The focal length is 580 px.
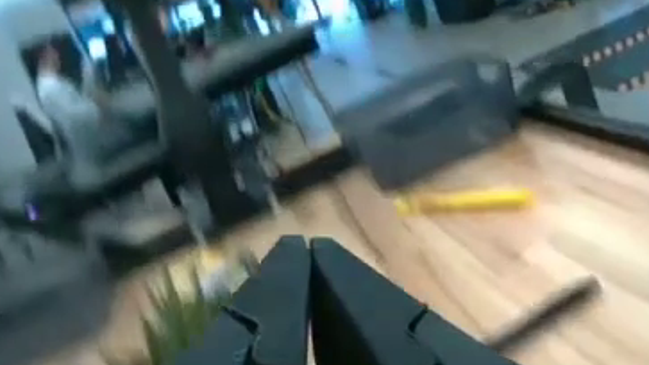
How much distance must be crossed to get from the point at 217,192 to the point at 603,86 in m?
2.725

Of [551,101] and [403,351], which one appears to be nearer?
[403,351]

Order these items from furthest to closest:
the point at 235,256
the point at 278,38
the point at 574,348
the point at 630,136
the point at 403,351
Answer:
1. the point at 278,38
2. the point at 235,256
3. the point at 630,136
4. the point at 574,348
5. the point at 403,351

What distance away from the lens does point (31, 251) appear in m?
0.740

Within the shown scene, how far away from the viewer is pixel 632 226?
1.516ft

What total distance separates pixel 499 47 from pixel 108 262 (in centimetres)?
399.9

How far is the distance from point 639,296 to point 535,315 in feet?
0.206

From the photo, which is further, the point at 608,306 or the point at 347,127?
the point at 347,127

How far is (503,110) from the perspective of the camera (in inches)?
26.56

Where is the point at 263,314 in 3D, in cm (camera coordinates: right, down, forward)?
(-0.8, 1.7, 7.4)

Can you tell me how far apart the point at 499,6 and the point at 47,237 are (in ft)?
17.078

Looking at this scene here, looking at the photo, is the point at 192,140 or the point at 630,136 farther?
the point at 192,140

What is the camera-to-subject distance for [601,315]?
39.1 centimetres

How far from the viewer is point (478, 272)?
1.579 feet

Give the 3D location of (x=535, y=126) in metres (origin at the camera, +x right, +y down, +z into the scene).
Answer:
(0.236, -0.065, 0.689)

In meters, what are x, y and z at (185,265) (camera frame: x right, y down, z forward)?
(-0.174, 0.102, 0.705)

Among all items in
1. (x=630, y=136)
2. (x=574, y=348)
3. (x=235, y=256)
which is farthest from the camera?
(x=235, y=256)

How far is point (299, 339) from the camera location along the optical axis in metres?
0.068

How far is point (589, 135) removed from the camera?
613 mm

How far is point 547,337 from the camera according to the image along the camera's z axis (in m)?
0.391

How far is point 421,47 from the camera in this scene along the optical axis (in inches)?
193.11

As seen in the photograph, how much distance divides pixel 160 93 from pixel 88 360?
0.323m

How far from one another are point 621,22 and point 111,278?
12.661 feet
